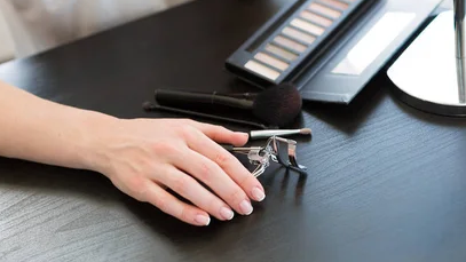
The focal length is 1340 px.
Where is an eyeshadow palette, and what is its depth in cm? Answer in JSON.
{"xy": [333, 37], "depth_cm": 135.2}
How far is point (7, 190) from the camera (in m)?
1.28
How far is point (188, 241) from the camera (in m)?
1.17
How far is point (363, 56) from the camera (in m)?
1.32
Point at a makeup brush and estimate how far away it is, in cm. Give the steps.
Pixel: (258, 103)
Endpoints: (155, 96), (301, 105)
Size in the image = √((301 - 155)² + (105 - 96)²) = 146 px
Physical size ≈ 13.8 cm
Depth = focal length · physical size / size in the image = 1340 · 13.8 / 146 = 126.7 cm
